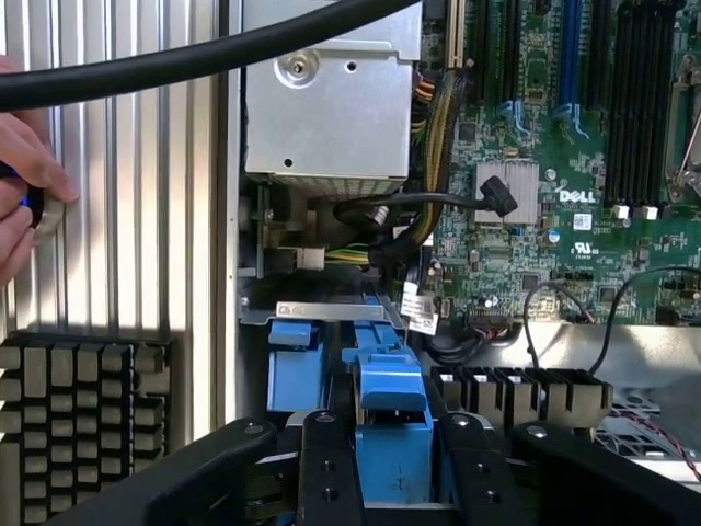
Guess how far the slatted table at (131,219) is from the lens. Use centimetres. Reply in plain English.
Answer: 33.5 centimetres.
What distance is the disk at (388,377) from the camera at (centimetres)? Reply in plain English.
Answer: 12.0 centimetres.
So how far away from us is the metal ledge at (317,312) in this picture (centimetres)? Reply in plain English.
Answer: Depth: 17.9 centimetres.
Could you check which is nearer to the camera, the silver power supply at (328,99) or the motherboard at (548,163)? Reply in plain English.
Answer: The silver power supply is in front.
What distance separates the point at (434,374) from the camera (centimetres)? Reply in plain English.
Answer: About 26.5 centimetres.
Which is farther from the spot the photo was taken from, the point at (84,278) or the point at (147,487)? Reply in plain English.
Answer: The more distant is the point at (84,278).
How far does the point at (380,289) lie from the point of view of this shot (centimetres)? Reply in plain English.
Answer: I'd say 27.5 centimetres.
What's the distance from my viewpoint to the point at (525,44) (centimetres)? Reply in plain English.
Answer: Approximately 30.3 centimetres.
